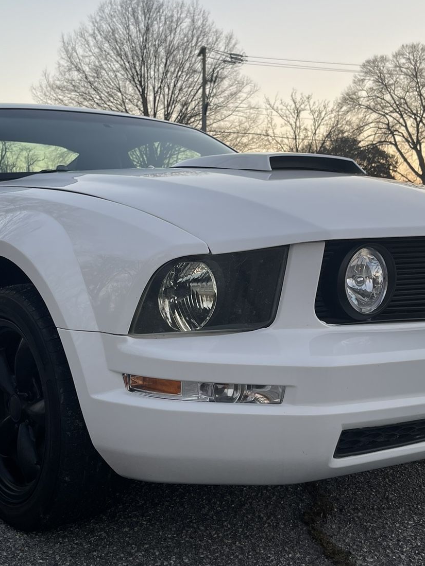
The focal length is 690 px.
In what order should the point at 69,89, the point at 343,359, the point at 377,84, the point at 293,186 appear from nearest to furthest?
the point at 343,359, the point at 293,186, the point at 69,89, the point at 377,84

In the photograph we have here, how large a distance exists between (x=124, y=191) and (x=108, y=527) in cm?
99

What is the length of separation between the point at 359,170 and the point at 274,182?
72cm

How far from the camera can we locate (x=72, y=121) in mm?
3145

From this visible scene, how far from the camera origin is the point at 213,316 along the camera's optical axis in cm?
168

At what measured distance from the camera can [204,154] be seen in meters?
3.30

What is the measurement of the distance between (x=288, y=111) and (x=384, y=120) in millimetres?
8710

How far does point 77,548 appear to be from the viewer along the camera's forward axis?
1.97 metres

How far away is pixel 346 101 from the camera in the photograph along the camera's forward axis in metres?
42.8

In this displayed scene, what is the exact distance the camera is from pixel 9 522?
2.07m

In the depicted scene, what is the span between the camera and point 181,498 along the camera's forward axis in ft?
7.43

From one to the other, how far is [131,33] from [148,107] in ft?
10.6

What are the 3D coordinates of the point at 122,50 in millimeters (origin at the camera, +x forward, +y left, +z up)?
(29426, 3877, 10038)

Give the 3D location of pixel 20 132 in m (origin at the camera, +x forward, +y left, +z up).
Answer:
(2.92, 0.81, 0.64)

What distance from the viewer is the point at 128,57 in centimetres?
2952

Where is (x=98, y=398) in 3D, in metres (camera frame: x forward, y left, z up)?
(1.73, 0.28, -0.28)

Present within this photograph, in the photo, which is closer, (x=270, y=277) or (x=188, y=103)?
(x=270, y=277)

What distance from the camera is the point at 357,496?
2.30m

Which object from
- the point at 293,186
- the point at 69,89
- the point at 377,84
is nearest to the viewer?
the point at 293,186

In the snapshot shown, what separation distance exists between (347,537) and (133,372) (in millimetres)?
845

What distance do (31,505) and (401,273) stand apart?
3.92 ft

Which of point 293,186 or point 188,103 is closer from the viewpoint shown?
point 293,186

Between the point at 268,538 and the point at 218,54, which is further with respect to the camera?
the point at 218,54
